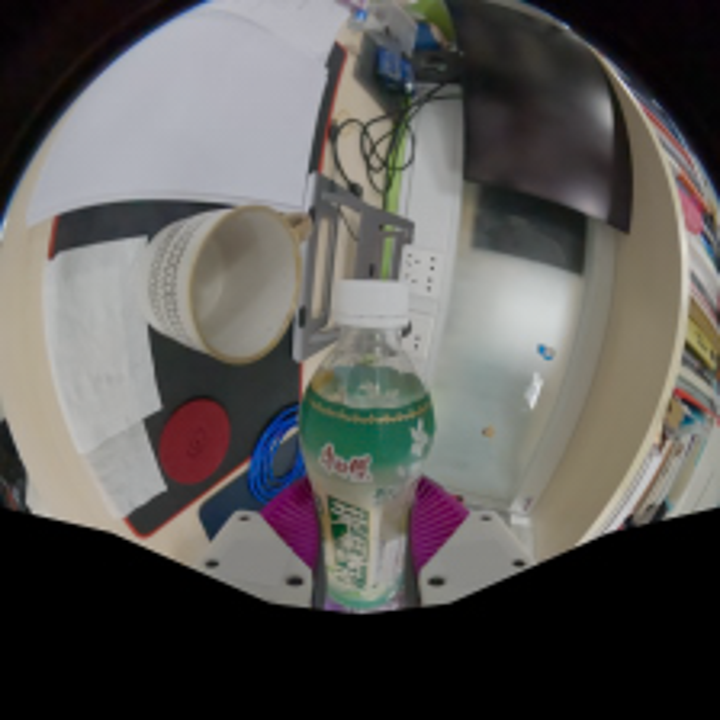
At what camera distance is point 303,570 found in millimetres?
66

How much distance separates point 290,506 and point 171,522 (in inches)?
7.82

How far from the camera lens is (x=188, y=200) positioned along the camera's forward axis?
147mm

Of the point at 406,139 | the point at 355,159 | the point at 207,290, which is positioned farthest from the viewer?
the point at 406,139

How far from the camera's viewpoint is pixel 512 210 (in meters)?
0.404

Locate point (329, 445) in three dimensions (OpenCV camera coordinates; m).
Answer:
(-0.011, 0.029, 0.093)

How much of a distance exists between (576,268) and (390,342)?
50.2cm

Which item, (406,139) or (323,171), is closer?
(323,171)

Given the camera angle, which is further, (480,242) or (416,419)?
(480,242)

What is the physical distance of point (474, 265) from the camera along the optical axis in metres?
0.466

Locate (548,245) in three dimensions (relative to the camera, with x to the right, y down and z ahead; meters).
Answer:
(0.340, -0.205, 0.394)

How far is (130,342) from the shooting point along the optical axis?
0.456 feet

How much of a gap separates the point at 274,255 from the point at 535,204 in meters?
0.482

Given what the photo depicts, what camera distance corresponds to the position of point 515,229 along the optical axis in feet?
1.356

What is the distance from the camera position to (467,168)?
0.352 metres

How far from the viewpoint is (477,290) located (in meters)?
0.476

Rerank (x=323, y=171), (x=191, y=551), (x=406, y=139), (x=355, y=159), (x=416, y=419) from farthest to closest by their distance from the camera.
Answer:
(x=406, y=139) → (x=355, y=159) → (x=323, y=171) → (x=191, y=551) → (x=416, y=419)

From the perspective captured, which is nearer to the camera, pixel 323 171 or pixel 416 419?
pixel 416 419

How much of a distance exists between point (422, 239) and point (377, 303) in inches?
16.68

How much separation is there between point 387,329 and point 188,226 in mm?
114

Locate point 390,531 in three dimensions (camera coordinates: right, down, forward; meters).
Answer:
(0.013, 0.078, 0.110)

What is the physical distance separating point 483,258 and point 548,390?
0.282 meters

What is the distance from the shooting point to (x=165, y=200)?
0.429 feet
